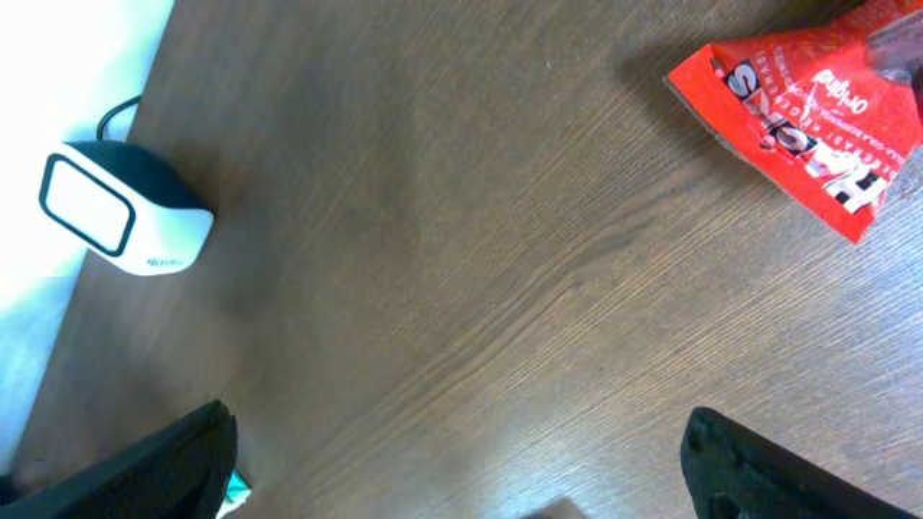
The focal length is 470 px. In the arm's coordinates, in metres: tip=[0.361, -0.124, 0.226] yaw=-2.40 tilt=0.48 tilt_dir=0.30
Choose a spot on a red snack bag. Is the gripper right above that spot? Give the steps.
Red snack bag: at (802, 95)
Going straight down, the gripper lands at: (613, 237)
Offset right in the picture ≈ 0.082 m
Offset up in the picture ≈ 0.079 m
Picture right, in the arm's axes = (cos(yaw), sin(yaw)) = (cos(-2.40), sin(-2.40)) = (-0.737, -0.675)
Picture up, in the arm's axes = (-sin(yaw), cos(yaw)) = (0.675, -0.737)
Move = offset right × picture right + offset up × picture up = 0.082 × (-0.737, -0.675) + 0.079 × (0.675, -0.737) = (-0.007, -0.114) m
New position = tip + move = (0.361, -0.124) + (-0.007, -0.114) = (0.354, -0.238) m
Length of the move = √((-0.007)² + (-0.114)²) = 0.114 m
Lined up (within 0.02 m)? 0.114 ≥ 0.02, so no
